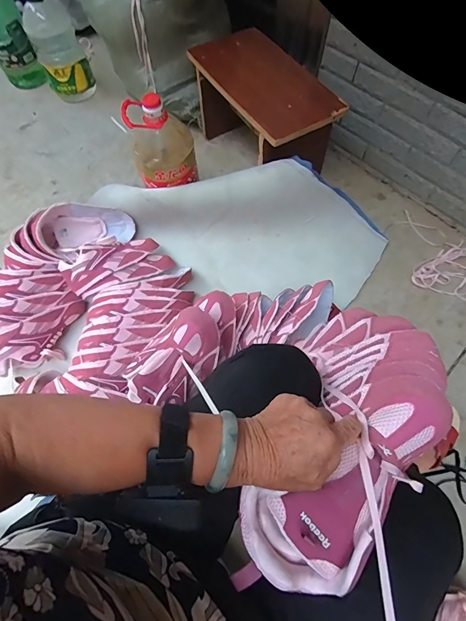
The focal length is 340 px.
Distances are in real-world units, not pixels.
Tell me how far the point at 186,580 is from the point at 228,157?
1.174 m

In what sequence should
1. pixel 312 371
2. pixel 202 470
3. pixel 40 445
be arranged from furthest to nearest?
pixel 312 371, pixel 202 470, pixel 40 445

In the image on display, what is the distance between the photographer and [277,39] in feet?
3.411

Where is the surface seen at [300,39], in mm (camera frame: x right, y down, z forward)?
(199, -804, 998)

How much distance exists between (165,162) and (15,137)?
0.762 m

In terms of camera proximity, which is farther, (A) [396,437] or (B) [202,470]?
(A) [396,437]

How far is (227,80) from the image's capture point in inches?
37.88

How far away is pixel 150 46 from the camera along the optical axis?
1005 millimetres

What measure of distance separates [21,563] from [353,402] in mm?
311

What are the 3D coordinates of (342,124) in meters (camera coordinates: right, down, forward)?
(0.354, -0.604, 1.094)

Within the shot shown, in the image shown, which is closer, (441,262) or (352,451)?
(352,451)

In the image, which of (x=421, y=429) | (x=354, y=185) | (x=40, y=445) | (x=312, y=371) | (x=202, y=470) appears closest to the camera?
(x=40, y=445)

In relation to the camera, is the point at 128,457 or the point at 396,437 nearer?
the point at 128,457

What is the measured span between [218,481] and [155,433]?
6.4 cm

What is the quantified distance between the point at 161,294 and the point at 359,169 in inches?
30.92

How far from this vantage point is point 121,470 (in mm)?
254

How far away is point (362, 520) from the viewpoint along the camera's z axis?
0.306 metres

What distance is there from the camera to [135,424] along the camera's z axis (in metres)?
0.265

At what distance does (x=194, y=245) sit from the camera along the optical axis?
0.966 metres

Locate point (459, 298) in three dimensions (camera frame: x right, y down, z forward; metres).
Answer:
(0.615, -0.032, 0.916)

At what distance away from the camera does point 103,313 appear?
2.555ft

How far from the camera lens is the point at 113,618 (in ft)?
0.675

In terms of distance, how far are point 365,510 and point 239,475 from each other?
0.128 m
